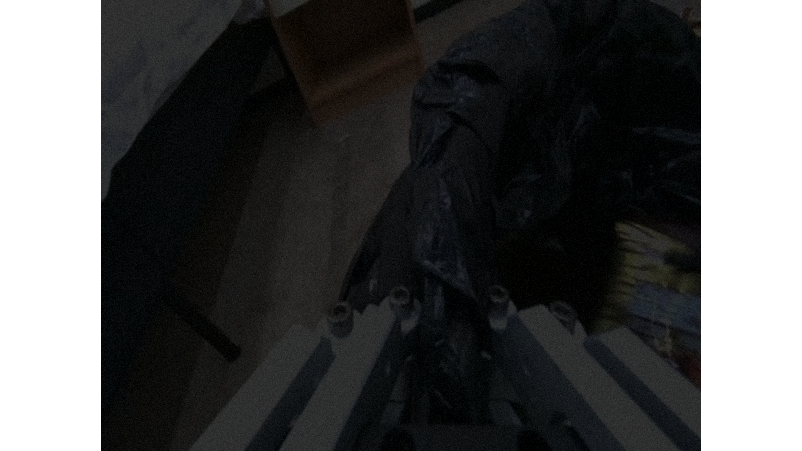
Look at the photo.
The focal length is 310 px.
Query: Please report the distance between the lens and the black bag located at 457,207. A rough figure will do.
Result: 102 mm
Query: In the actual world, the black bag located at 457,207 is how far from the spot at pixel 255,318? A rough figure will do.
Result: 648 mm
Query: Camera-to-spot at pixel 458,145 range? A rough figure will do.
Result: 113 mm
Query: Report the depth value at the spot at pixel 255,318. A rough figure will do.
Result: 642 mm
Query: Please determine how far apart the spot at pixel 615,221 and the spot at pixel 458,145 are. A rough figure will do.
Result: 154 mm
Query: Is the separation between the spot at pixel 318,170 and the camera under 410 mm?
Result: No
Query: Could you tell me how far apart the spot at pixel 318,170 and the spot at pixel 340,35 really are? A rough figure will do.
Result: 527 mm
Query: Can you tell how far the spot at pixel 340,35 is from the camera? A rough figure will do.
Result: 1189 mm
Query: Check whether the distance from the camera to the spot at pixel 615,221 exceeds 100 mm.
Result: Yes
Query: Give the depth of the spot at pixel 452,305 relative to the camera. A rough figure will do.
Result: 92 mm
